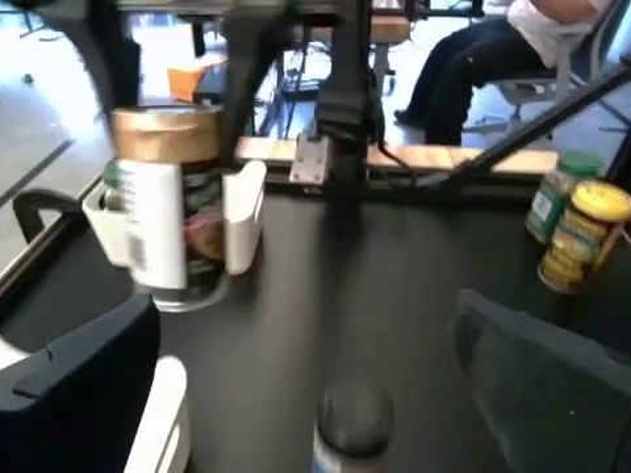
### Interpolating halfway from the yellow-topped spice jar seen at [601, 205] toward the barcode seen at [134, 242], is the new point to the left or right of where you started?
left

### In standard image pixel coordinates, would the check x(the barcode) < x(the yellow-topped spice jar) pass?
yes

